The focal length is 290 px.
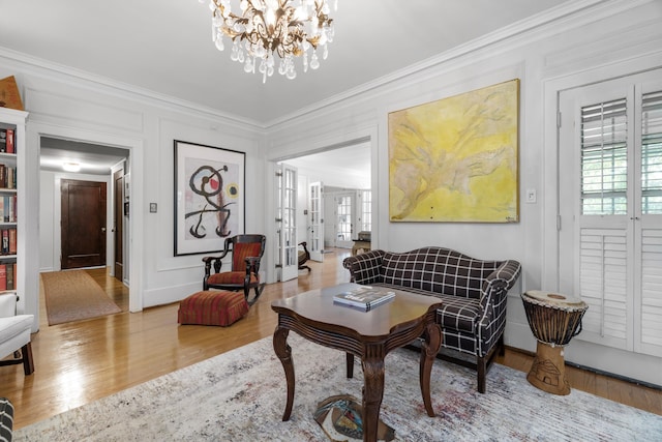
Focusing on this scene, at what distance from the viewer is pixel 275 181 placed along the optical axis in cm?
510

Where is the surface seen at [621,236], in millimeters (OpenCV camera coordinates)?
(2061, 110, 2066)

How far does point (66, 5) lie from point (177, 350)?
113 inches

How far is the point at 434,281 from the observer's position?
2695 mm

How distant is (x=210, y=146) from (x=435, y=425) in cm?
432

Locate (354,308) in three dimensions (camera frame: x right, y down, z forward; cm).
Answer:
(13, 50, 164)

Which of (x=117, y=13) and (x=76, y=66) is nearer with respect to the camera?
(x=117, y=13)

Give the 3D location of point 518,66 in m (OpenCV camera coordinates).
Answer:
(1.62, -1.33, 2.52)

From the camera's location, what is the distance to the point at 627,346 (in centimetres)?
203

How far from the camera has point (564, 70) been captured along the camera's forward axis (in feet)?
7.52

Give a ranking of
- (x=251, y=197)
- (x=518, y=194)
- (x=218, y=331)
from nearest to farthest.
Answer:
(x=518, y=194), (x=218, y=331), (x=251, y=197)

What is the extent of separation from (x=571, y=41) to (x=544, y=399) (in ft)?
8.55

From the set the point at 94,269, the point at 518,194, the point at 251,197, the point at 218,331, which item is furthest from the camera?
the point at 94,269

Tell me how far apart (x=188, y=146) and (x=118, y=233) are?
3.15m

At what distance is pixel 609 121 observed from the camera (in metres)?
2.11

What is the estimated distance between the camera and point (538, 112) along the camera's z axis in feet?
7.88

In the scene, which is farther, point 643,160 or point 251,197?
point 251,197

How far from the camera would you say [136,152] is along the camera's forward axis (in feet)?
12.2

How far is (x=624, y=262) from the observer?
2.05 metres

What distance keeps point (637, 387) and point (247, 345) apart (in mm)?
2913

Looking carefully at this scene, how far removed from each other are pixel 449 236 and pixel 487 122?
111 centimetres

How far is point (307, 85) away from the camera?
351 centimetres

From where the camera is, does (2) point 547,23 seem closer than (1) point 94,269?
Yes
